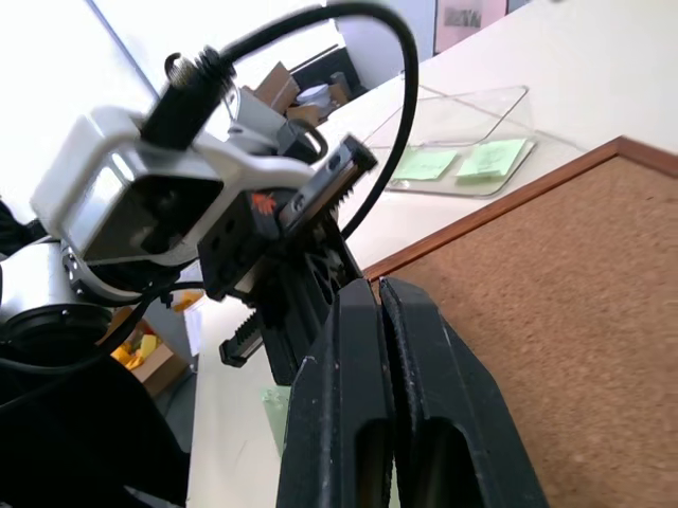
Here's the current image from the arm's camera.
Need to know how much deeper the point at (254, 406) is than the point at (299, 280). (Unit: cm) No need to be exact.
About 14 centimeters.
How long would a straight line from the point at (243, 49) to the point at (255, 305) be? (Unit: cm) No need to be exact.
About 10 centimeters.
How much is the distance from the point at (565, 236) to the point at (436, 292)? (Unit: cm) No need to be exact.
About 9 centimeters.
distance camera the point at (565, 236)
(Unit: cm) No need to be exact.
About 28 centimeters.
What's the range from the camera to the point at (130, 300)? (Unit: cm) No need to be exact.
About 29 centimeters.
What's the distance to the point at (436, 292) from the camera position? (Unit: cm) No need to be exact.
About 29 centimeters.
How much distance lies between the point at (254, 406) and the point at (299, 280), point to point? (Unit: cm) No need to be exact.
About 18 centimeters.
